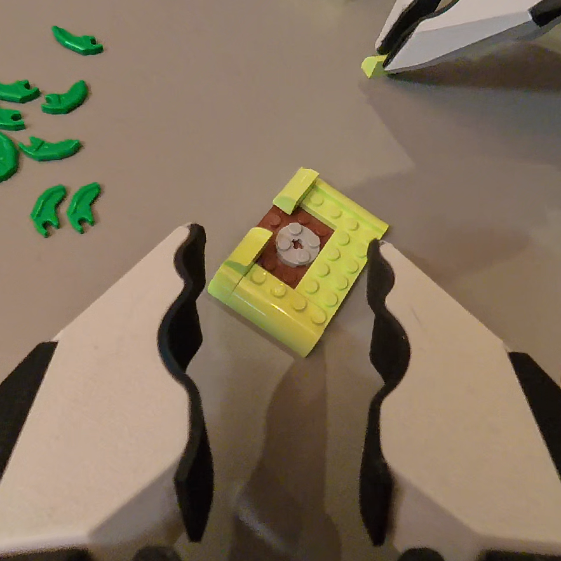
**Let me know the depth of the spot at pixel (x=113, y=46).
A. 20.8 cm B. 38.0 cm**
A

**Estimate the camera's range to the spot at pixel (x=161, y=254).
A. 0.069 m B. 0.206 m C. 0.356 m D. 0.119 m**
D

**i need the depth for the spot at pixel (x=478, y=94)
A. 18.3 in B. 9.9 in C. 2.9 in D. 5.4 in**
B

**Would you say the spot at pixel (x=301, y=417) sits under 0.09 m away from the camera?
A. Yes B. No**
B

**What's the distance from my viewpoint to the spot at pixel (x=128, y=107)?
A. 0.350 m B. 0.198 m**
B

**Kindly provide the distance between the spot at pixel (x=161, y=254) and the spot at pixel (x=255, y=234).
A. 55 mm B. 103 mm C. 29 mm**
A

